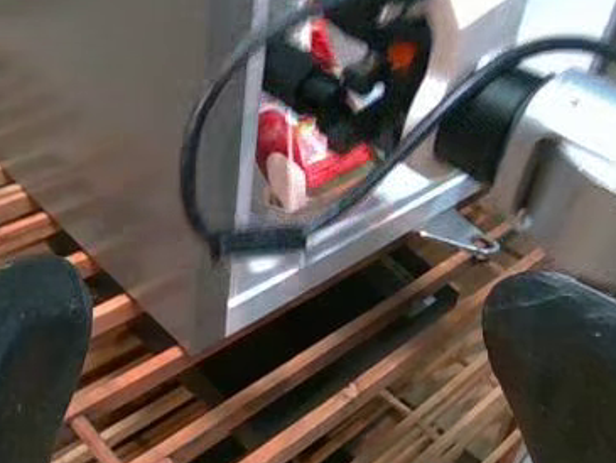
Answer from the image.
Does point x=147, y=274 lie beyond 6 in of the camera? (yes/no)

Yes.

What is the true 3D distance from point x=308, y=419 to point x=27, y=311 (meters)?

About 0.274 m.

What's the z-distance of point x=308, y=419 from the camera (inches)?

About 13.2 in.

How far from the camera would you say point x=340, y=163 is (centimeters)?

About 38.5 cm.

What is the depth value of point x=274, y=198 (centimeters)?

About 36.6 cm.

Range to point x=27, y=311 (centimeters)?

About 7.6 cm.

